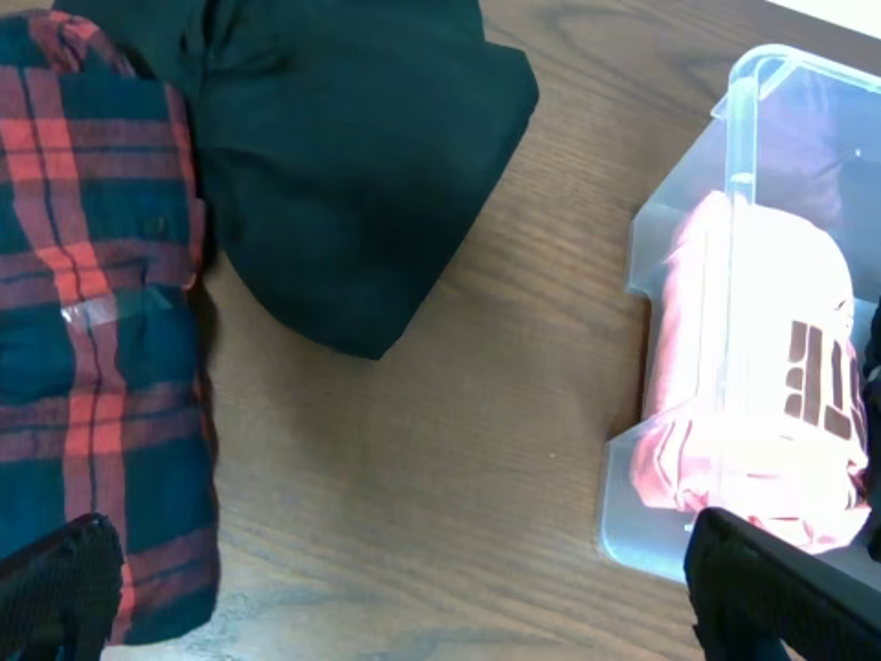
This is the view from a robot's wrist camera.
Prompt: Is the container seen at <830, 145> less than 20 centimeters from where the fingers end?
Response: Nope

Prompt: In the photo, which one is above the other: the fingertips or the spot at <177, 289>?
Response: The spot at <177, 289> appears above the fingertips in the photo.

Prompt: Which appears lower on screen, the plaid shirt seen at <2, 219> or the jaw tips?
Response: In the image, the jaw tips appear lower than the plaid shirt seen at <2, 219>.

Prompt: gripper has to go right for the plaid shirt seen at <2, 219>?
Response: Nope

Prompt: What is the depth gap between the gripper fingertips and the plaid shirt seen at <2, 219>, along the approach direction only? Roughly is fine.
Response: That'd be 19 centimeters.

